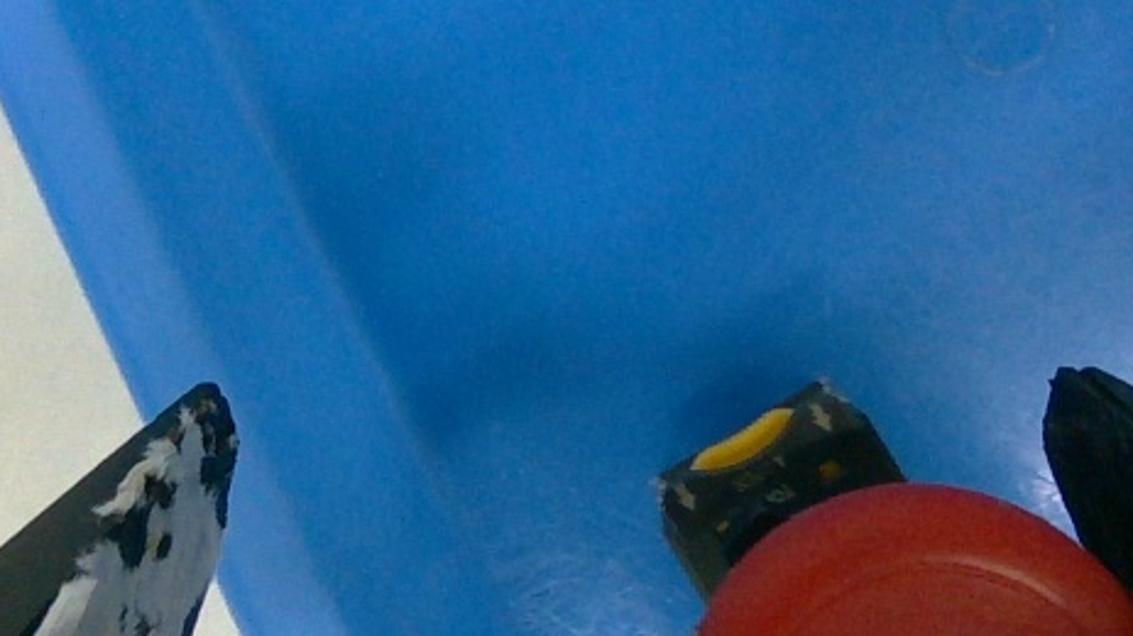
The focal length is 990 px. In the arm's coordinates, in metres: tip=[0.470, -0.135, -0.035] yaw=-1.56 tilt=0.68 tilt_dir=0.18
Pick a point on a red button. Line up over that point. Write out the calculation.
Red button: at (916, 620)
Spot straight below the gripper: (668, 380)
Error right in the image ~ 0.022 m
Error up in the image ~ -0.014 m
Image right, in the arm's axes = (cos(yaw), sin(yaw)) = (cos(-1.56), sin(-1.56)) = (0.011, -1.000)
Image up, in the arm's axes = (-sin(yaw), cos(yaw)) = (1.000, 0.011)
Move = error right * image right + error up * image up = 0.022 * (0.011, -1.000) + (-0.014) * (1.000, 0.011) = (-0.014, -0.022) m
Goal = tip + move = (0.470, -0.135) + (-0.014, -0.022) = (0.456, -0.157) m
Distance to move = sqrt((-0.014)**2 + (-0.022)**2) = 0.026 m
Lined up before moving (within 0.02 m)? 0.026 >= 0.02, so no
